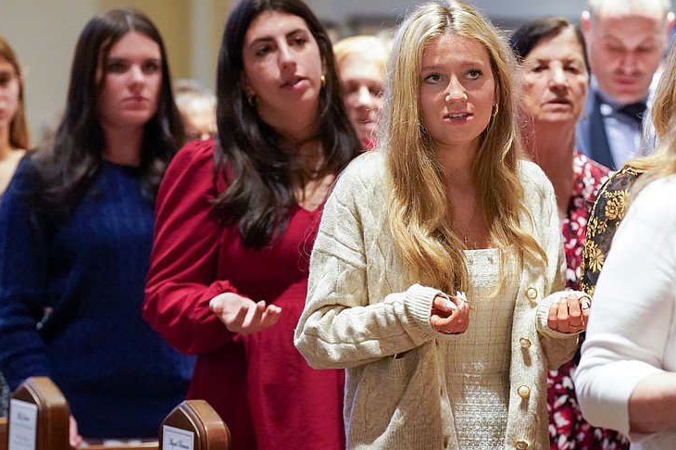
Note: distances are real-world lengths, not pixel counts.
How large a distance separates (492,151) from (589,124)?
2.81m

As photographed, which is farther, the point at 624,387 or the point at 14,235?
the point at 14,235

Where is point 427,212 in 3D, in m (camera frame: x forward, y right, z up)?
(3.94, 0.13, 0.02)

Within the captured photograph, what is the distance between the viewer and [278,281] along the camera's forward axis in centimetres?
477

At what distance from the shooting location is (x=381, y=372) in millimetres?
3838

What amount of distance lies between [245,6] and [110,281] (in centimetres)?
96

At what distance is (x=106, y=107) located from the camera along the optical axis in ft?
20.3

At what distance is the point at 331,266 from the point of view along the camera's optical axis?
3.90 meters

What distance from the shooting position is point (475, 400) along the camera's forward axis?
389cm

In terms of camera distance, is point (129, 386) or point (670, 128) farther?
point (129, 386)

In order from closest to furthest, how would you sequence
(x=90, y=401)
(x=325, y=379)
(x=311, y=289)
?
(x=311, y=289)
(x=325, y=379)
(x=90, y=401)

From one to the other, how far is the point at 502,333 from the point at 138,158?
2.43 meters

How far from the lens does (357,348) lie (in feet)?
12.2

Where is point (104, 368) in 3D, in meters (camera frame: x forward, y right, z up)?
(5.88, -0.50, -0.31)

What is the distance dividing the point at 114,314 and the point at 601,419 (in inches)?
115

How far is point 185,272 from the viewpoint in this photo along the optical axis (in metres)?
4.81

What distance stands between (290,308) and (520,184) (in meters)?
0.72

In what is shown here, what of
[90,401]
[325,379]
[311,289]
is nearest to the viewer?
[311,289]

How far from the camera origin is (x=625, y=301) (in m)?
3.10

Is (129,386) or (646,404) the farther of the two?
(129,386)

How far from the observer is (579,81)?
18.8ft

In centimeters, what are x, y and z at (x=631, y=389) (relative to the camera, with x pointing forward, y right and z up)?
(301, 32, -18)

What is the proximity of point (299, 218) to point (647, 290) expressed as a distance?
179 centimetres
